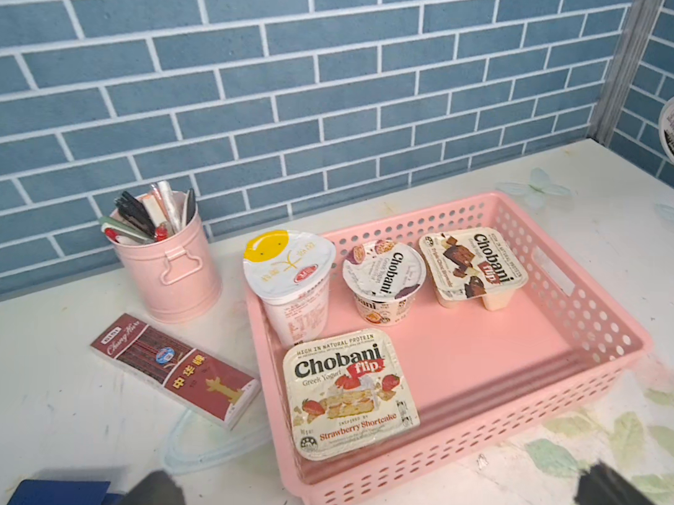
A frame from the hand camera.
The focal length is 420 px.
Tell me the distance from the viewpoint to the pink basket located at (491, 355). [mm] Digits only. 445
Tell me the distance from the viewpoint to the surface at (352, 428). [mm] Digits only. 365
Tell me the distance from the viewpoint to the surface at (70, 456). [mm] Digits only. 419
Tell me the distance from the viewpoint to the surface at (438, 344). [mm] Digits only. 461
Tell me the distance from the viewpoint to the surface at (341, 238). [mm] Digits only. 488
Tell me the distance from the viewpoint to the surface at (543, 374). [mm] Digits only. 425
